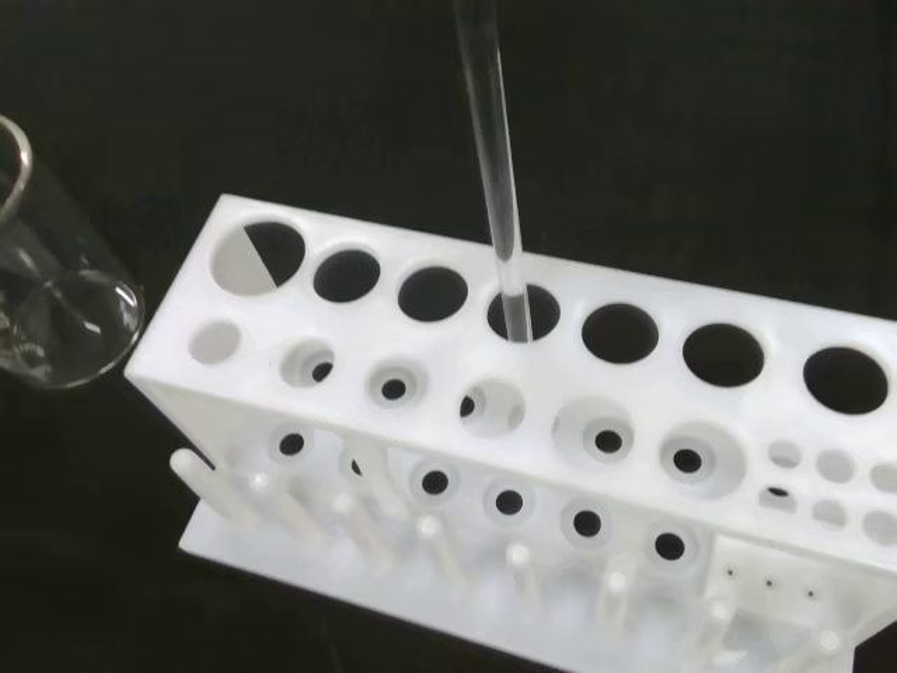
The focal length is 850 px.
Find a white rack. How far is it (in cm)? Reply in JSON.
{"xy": [562, 461], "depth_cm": 22.5}
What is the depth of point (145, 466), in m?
0.34
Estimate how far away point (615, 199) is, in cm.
37.9
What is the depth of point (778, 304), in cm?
24.1
